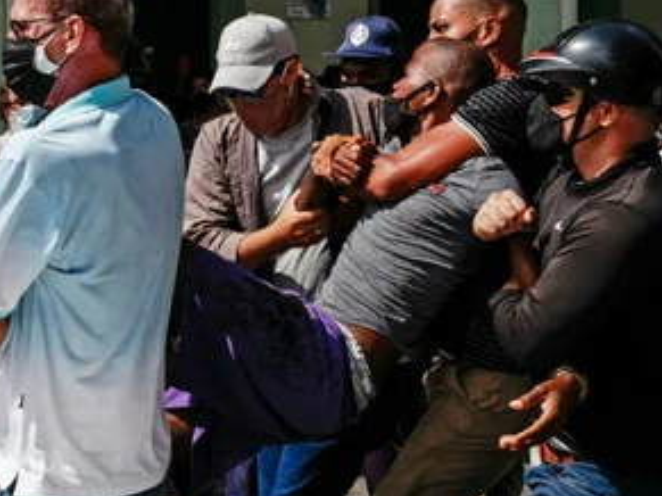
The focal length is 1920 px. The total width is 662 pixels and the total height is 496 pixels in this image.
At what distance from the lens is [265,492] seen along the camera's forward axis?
16.7 ft

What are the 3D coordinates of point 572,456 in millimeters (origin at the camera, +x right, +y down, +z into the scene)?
(483, 417, 3893)

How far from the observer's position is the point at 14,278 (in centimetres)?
359

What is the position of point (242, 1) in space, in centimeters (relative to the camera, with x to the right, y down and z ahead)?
(-71, -198, 1536)

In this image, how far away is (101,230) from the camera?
12.1ft

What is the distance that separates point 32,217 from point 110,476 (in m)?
0.55

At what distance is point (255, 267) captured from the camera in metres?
5.03

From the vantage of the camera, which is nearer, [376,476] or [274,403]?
[274,403]

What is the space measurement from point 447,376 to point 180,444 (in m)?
0.66

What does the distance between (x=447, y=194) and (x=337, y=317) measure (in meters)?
0.37

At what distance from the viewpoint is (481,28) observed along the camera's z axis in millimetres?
5001

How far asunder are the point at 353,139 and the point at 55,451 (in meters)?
1.02

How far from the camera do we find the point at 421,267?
428cm

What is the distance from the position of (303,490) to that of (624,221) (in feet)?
5.00

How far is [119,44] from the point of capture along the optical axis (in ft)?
12.6

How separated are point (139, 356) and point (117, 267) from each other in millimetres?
191

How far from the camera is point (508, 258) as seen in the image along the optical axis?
170 inches

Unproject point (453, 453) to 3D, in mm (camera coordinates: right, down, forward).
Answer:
(275, 462, 4350)

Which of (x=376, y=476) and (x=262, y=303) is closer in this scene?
(x=262, y=303)

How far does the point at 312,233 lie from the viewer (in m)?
4.57
